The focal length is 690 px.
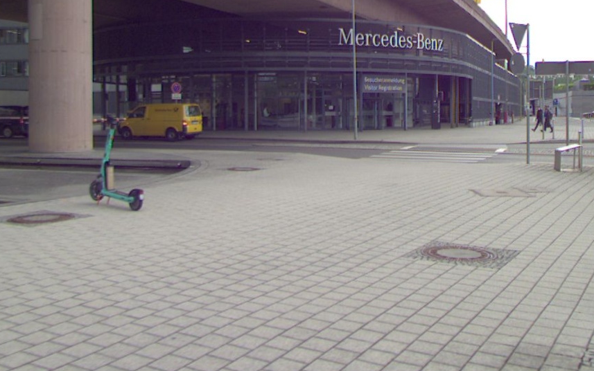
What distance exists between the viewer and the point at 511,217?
29.4 feet

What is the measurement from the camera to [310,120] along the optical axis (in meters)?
48.6

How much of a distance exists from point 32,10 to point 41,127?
361 centimetres

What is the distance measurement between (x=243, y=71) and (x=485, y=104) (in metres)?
25.7

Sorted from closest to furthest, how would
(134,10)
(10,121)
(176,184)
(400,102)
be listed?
(176,184) < (10,121) < (134,10) < (400,102)

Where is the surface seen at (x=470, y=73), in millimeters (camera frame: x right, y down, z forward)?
(13789, -8632, 53580)

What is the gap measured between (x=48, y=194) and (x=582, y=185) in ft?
30.0

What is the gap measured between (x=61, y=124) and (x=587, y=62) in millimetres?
18490

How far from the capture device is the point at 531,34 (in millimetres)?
18001

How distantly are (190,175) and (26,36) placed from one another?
38.2 ft

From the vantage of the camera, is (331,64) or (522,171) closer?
(522,171)

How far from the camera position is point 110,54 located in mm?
48562

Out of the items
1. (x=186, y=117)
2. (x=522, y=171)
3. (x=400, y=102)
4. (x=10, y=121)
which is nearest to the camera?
(x=522, y=171)

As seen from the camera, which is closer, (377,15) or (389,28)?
(377,15)

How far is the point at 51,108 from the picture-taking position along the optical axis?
2233 centimetres

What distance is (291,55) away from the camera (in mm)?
43820

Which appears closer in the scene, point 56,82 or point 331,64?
point 56,82

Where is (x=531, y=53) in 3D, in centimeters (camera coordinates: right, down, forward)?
(633, -341, 1803)

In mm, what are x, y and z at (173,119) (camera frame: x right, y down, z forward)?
(-6500, -3403, 36678)

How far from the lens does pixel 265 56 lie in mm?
43814

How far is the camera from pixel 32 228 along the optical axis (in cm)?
792

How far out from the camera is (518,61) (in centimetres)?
1790

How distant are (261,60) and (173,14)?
12301 millimetres
